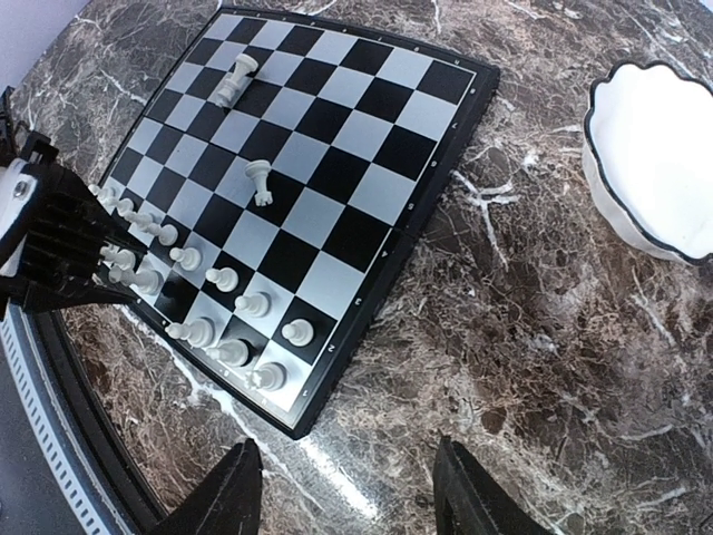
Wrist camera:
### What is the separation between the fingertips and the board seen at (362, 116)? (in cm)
Measured from the fingertips, the board seen at (362, 116) is 21.7 cm away.

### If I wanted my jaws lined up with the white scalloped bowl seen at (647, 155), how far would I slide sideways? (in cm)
Seen from the wrist camera, the white scalloped bowl seen at (647, 155) is offset from the fingertips by 20.8 cm right.

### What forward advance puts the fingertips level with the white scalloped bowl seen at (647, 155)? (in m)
Looking down the gripper's axis, the fingertips are behind the white scalloped bowl seen at (647, 155) by 0.152 m.

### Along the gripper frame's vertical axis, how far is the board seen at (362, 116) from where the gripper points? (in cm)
The gripper's vertical error to the board seen at (362, 116), expressed in its own frame, is 7.4 cm up.

